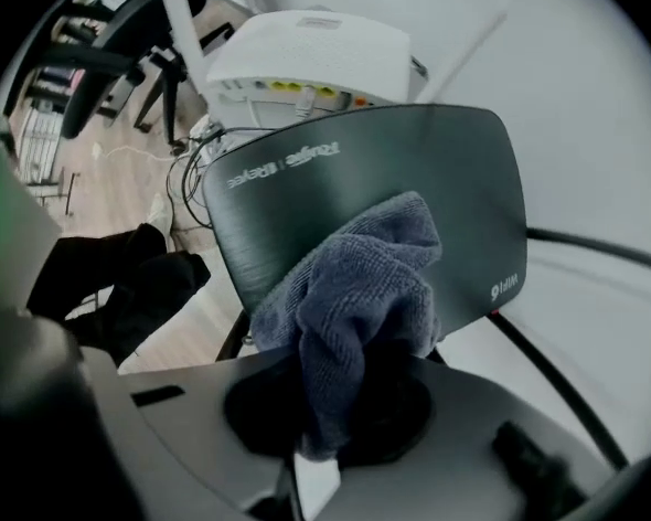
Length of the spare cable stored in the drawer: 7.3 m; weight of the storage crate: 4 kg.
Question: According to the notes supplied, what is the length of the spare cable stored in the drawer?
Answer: 7.3 m

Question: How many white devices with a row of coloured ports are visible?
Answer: One such device is visible.

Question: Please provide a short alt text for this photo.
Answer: A gripper holds a grey-blue cloth in front of a dark panel marked with white lettering.

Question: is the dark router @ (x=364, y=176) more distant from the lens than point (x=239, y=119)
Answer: no

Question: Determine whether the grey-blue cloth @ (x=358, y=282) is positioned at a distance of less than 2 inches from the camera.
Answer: no

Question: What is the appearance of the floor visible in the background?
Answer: The floor is light-coloured and has a wood-like appearance.

